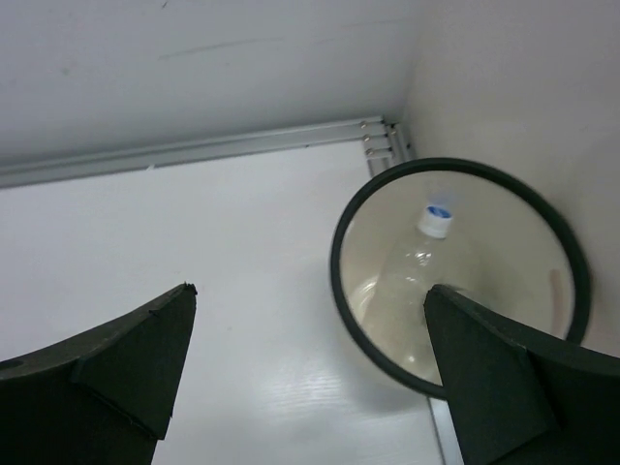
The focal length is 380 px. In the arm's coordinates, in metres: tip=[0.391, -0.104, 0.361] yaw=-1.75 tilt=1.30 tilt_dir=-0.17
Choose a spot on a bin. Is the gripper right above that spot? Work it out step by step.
Bin: pixel (335, 254)
Going straight down, the gripper lands at: (321, 380)
Offset right in the picture ≈ 0.014 m
Offset up in the picture ≈ 0.069 m
Picture right, in the arm's axes = (cos(yaw), sin(yaw)) = (cos(-1.75), sin(-1.75)) = (-0.178, -0.984)
Picture up, in the arm's axes = (-sin(yaw), cos(yaw)) = (0.984, -0.178)
Move = offset right * picture right + offset up * picture up = 0.014 * (-0.178, -0.984) + 0.069 * (0.984, -0.178) = (0.065, -0.026) m
Target = tip + move = (0.391, -0.104) + (0.065, -0.026) = (0.456, -0.130) m
Distance to move = sqrt(0.065^2 + (-0.026)^2) = 0.070 m
Lined up (within 0.02 m)? 0.070 >= 0.02, so no
